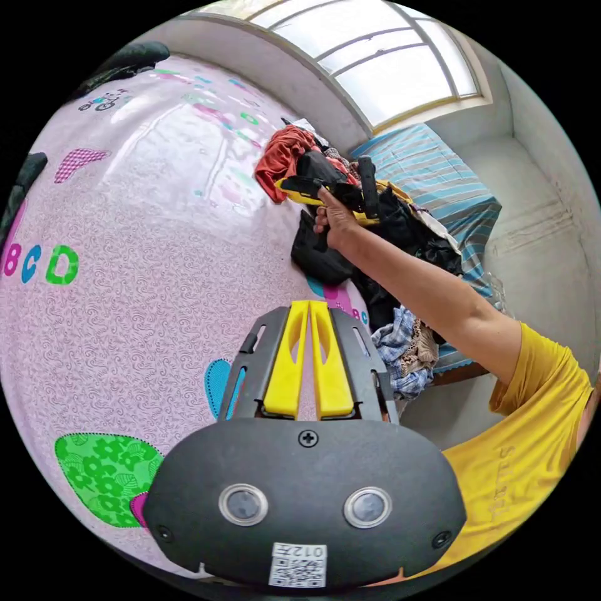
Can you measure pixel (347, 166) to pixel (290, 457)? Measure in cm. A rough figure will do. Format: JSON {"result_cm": 166}
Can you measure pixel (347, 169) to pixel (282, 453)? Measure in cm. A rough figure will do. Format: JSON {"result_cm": 163}
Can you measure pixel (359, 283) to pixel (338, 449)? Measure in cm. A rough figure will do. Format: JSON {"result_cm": 71}
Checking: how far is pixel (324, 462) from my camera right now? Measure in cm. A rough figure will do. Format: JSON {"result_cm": 4}
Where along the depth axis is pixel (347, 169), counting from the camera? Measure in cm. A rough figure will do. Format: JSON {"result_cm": 114}
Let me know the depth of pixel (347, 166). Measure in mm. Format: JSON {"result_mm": 1156}
